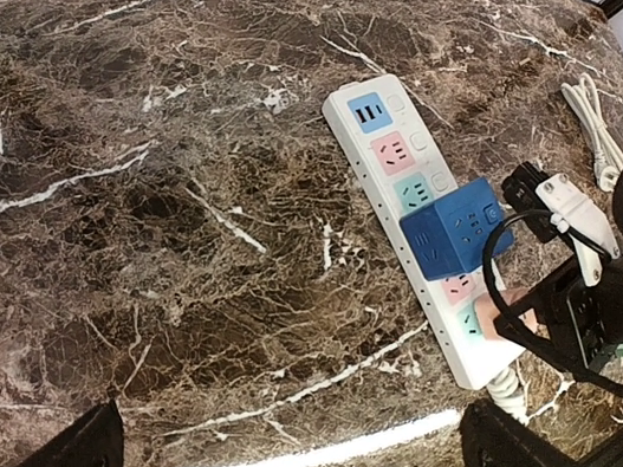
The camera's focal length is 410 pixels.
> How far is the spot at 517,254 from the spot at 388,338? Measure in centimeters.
17.8 cm.
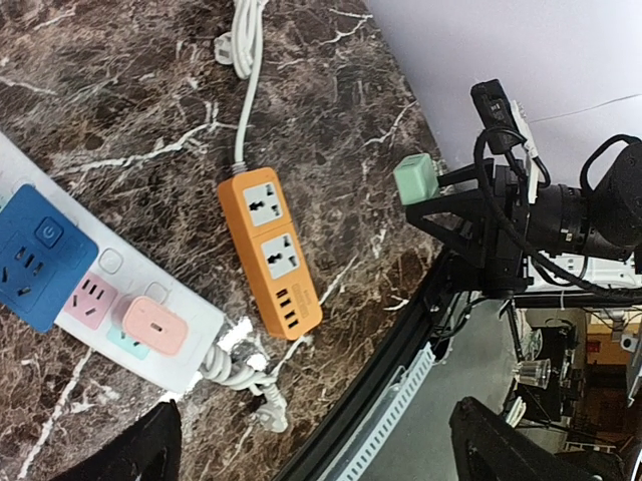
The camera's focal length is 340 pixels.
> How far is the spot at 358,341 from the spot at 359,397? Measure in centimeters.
7.5 cm.
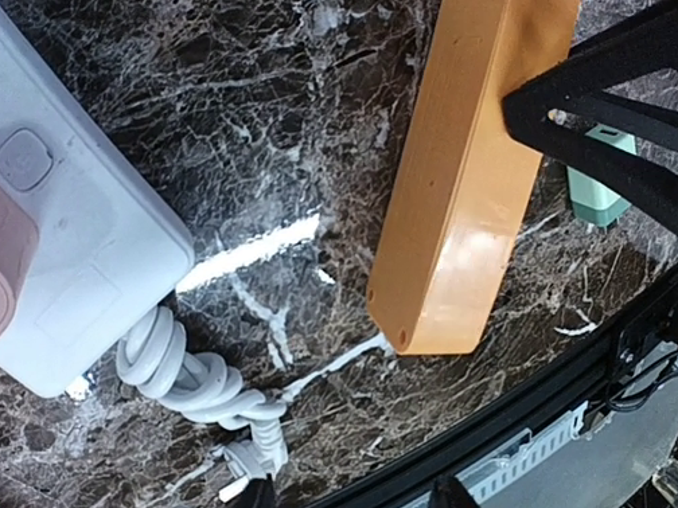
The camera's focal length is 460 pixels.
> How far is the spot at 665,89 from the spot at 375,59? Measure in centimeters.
22.9 cm.
